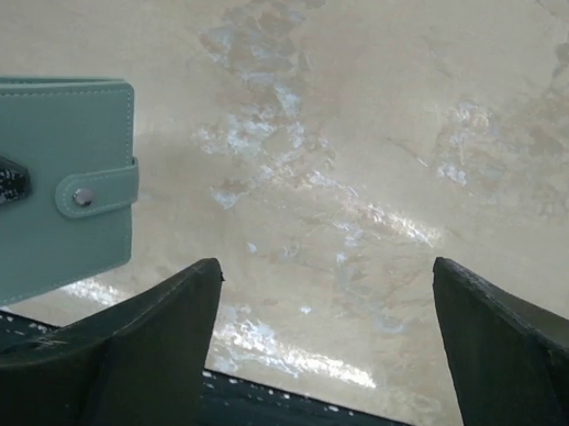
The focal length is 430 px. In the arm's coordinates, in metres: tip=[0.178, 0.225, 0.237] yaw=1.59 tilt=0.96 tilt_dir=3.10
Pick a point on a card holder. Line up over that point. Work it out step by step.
Card holder: pixel (34, 222)
Spot straight below the gripper: (303, 259)
Gap right in the image ~ -0.126 m
Gap up in the image ~ 0.018 m
Image right, in the arm's axes = (cos(yaw), sin(yaw)) = (cos(1.59), sin(1.59)) = (-0.019, 1.000)
Image up, in the arm's axes = (-sin(yaw), cos(yaw)) = (-1.000, -0.019)
Move = gap right * image right + gap up * image up = -0.126 * (-0.019, 1.000) + 0.018 * (-1.000, -0.019) = (-0.016, -0.126) m
New position = tip + move = (0.178, 0.225) + (-0.016, -0.126) = (0.162, 0.099) m
Length of the move = sqrt((-0.016)**2 + (-0.126)**2) = 0.127 m
Lined up before the move (within 0.02 m)? 0.127 >= 0.02, so no
